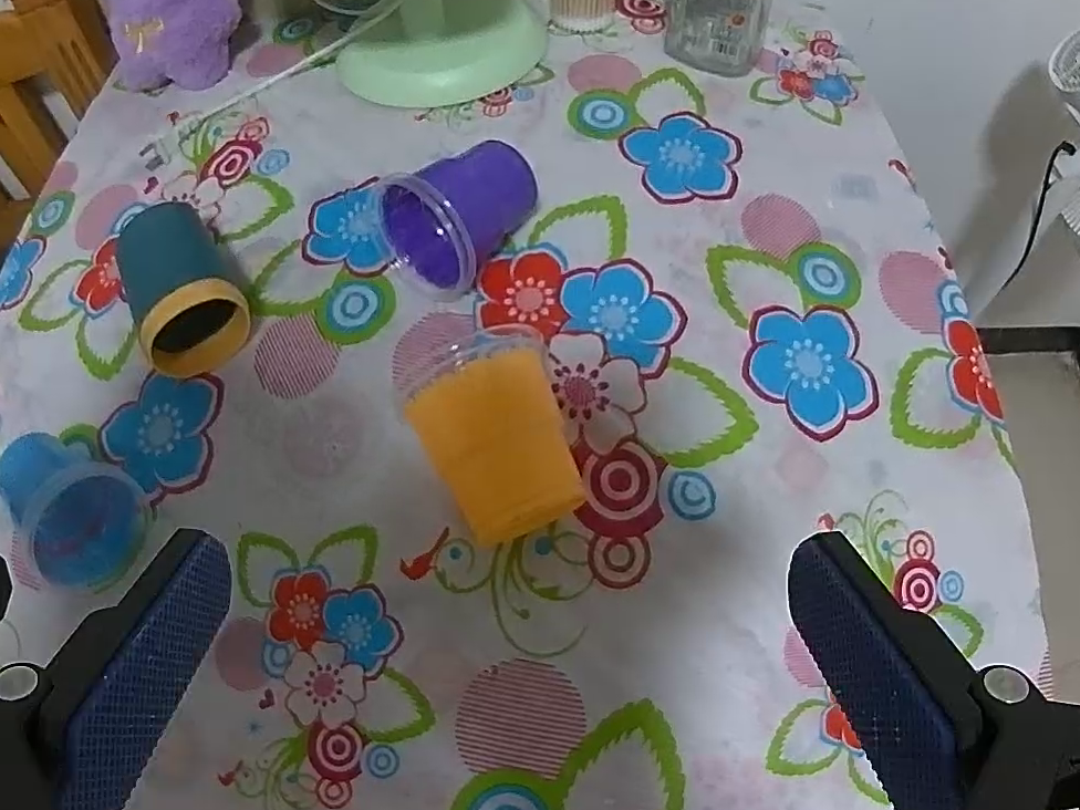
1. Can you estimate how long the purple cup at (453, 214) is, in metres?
It's about 0.093 m long.
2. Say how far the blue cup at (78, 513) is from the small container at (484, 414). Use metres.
Close to 0.221 m.
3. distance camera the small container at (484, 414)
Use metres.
Depth: 0.288 m.
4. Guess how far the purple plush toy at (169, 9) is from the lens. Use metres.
Close to 0.477 m.
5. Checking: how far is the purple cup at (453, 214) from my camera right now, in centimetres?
34.0 cm or so.
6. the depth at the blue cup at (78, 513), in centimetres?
29.6 cm.
